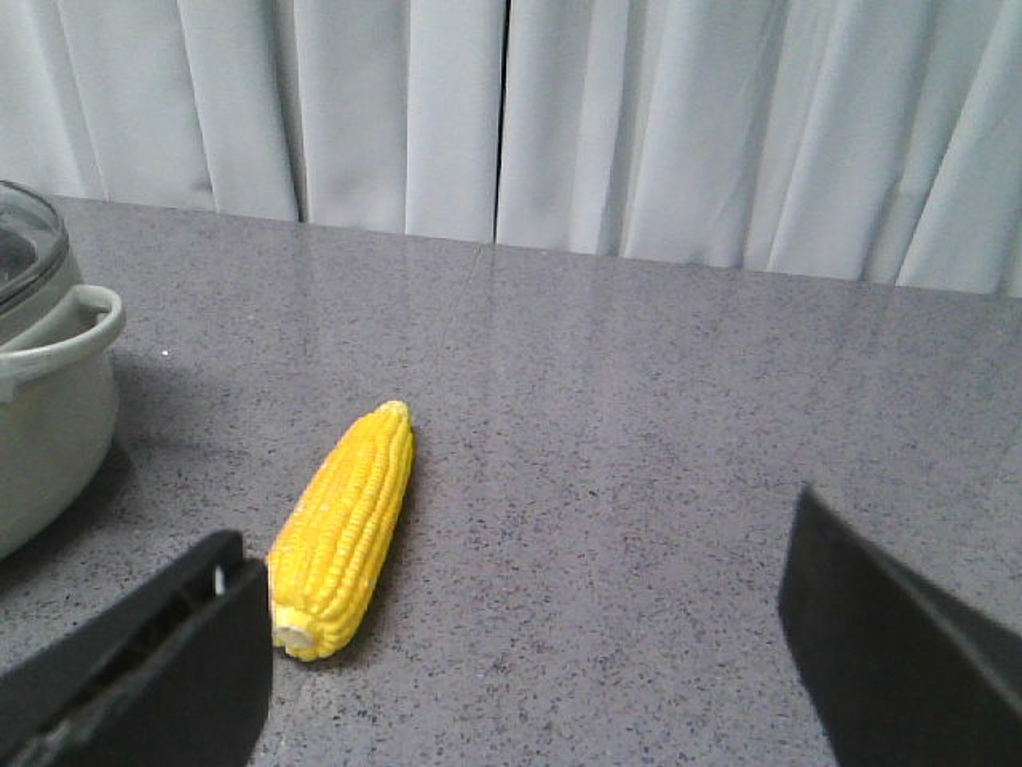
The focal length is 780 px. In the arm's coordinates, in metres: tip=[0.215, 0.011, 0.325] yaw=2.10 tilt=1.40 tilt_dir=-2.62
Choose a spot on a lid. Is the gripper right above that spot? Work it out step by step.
Lid: pixel (34, 235)
Spot straight below the gripper: below the picture
Offset right in the picture: about -0.246 m
Offset up in the picture: about 0.303 m
Picture right, in the arm's axes = (cos(yaw), sin(yaw)) = (cos(2.10), sin(2.10)) = (-0.505, 0.863)
Picture up, in the arm's axes = (-sin(yaw), cos(yaw)) = (-0.863, -0.505)
Move = offset right * picture right + offset up * picture up = -0.246 * (-0.505, 0.863) + 0.303 * (-0.863, -0.505) = (-0.137, -0.365) m
New position = tip + move = (0.215, 0.011) + (-0.137, -0.365) = (0.078, -0.354) m
Distance to move = sqrt((-0.137)^2 + (-0.365)^2) = 0.390 m
Lined up (within 0.02 m)? 0.390 >= 0.02, so no
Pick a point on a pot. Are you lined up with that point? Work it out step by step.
Pot: pixel (58, 320)
Spot straight below the gripper: below the picture
Offset right in the picture: about -0.210 m
Offset up in the picture: about 0.245 m
Picture right, in the arm's axes = (cos(yaw), sin(yaw)) = (cos(2.10), sin(2.10)) = (-0.505, 0.863)
Picture up, in the arm's axes = (-sin(yaw), cos(yaw)) = (-0.863, -0.505)
Move = offset right * picture right + offset up * picture up = -0.210 * (-0.505, 0.863) + 0.245 * (-0.863, -0.505) = (-0.105, -0.305) m
New position = tip + move = (0.215, 0.011) + (-0.105, -0.305) = (0.110, -0.294) m
Distance to move = sqrt((-0.105)^2 + (-0.305)^2) = 0.323 m
Lined up (within 0.02 m)? 0.323 >= 0.02, so no
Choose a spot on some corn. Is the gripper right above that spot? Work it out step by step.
Corn: pixel (328, 552)
Spot straight below the gripper: below the picture
Offset right in the picture: about -0.080 m
Offset up in the picture: about 0.179 m
Picture right, in the arm's axes = (cos(yaw), sin(yaw)) = (cos(2.10), sin(2.10)) = (-0.505, 0.863)
Picture up, in the arm's axes = (-sin(yaw), cos(yaw)) = (-0.863, -0.505)
Move = offset right * picture right + offset up * picture up = -0.080 * (-0.505, 0.863) + 0.179 * (-0.863, -0.505) = (-0.114, -0.159) m
New position = tip + move = (0.215, 0.011) + (-0.114, -0.159) = (0.101, -0.148) m
Distance to move = sqrt((-0.114)^2 + (-0.159)^2) = 0.196 m
Lined up (within 0.02 m)? 0.196 >= 0.02, so no
